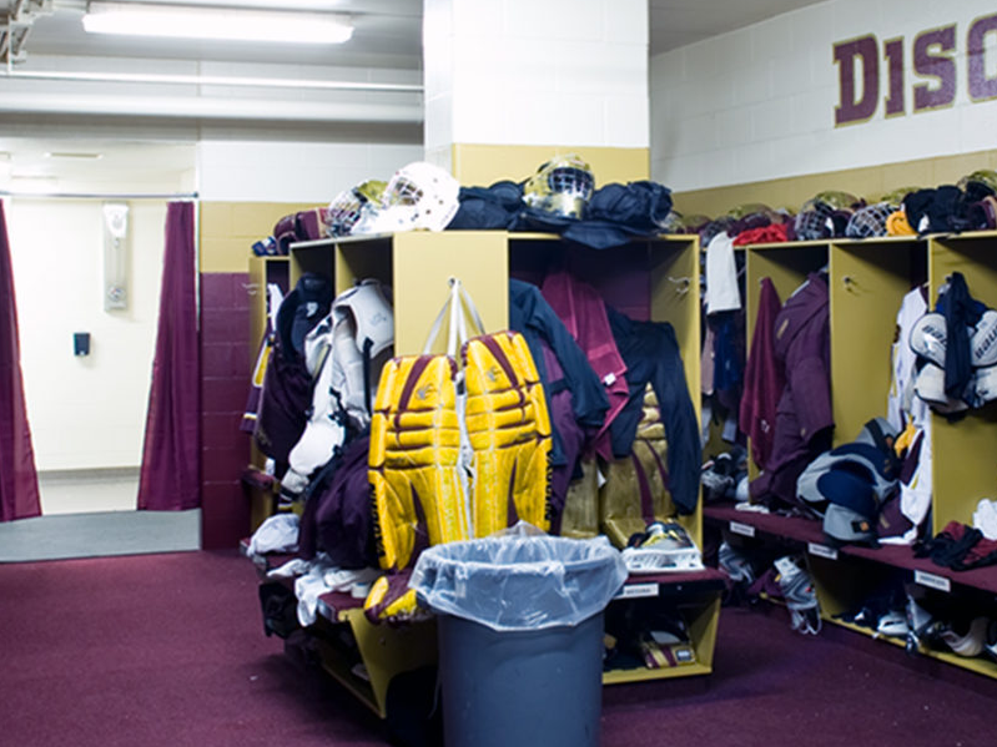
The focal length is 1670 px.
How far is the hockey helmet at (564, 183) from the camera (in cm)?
592.2
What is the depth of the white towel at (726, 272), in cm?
772.3
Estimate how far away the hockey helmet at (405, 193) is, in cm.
564.5
